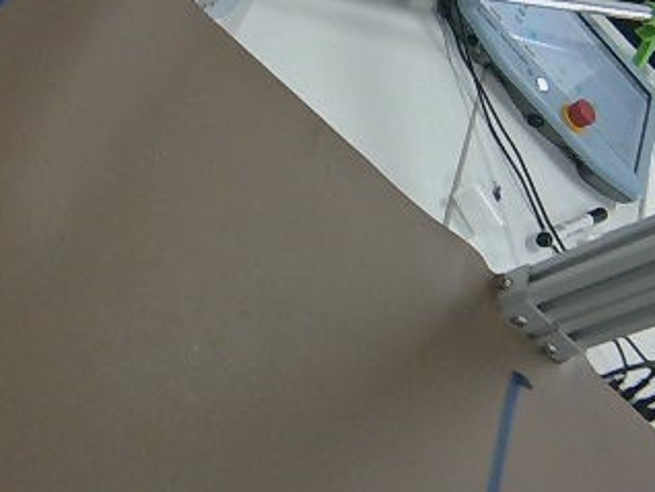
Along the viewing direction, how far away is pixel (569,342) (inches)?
It's roughly 25.9 in from the lens.

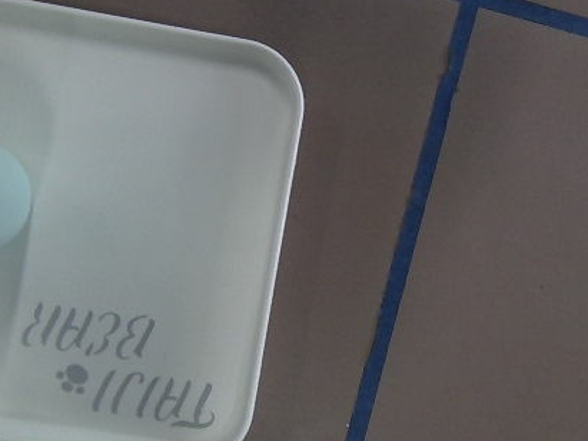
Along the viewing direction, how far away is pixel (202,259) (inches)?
It's roughly 13.9 in from the lens.

